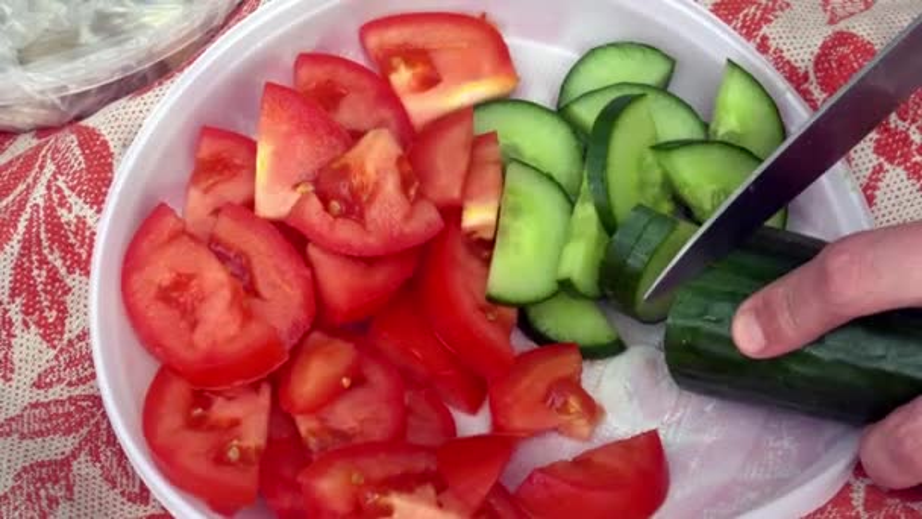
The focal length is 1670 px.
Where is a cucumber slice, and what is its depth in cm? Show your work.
Position in the image: (660, 108)
Edge pixels: (564, 105), (705, 125)
Size in the image = sqrt((705 - 564)^2 + (125 - 105)^2) = 142 px
Real size: about 4.7 cm
Depth = focal length * real size / size in the image = 1670 * 4.7 / 142 = 55.3 cm
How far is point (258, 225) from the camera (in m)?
0.521
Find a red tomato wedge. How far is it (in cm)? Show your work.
Position in the image: (193, 308)
Edge pixels: (135, 232), (252, 380)
Size in the image = sqrt((252 - 135)^2 + (380 - 232)^2) = 189 px
Real size: about 5.7 cm
Depth = focal length * real size / size in the image = 1670 * 5.7 / 189 = 50.4 cm
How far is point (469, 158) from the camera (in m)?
0.536
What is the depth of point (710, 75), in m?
0.574
